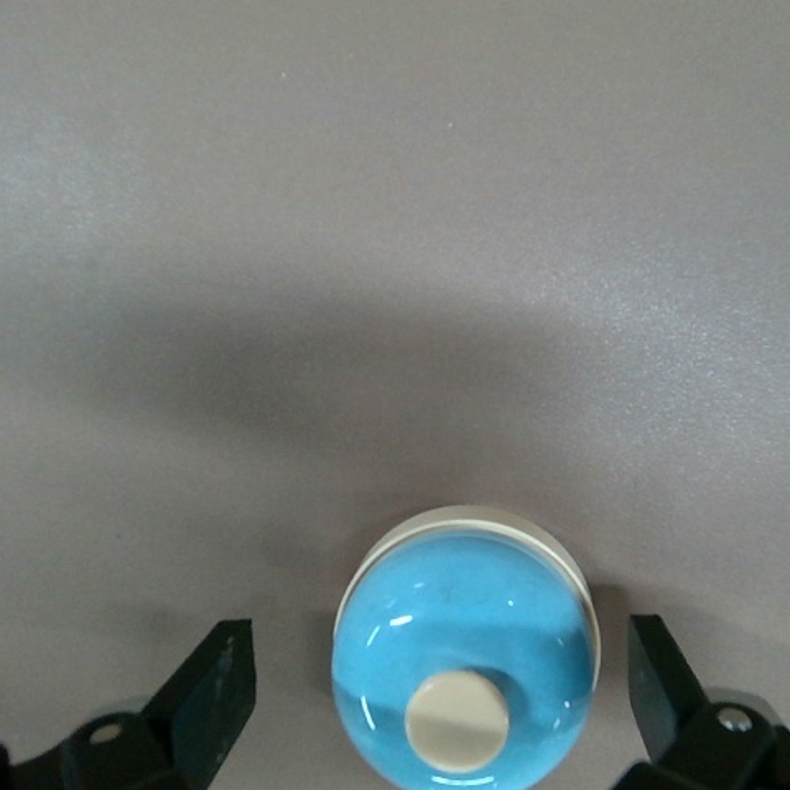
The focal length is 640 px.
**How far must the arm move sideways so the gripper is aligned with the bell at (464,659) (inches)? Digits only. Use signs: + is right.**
0.3

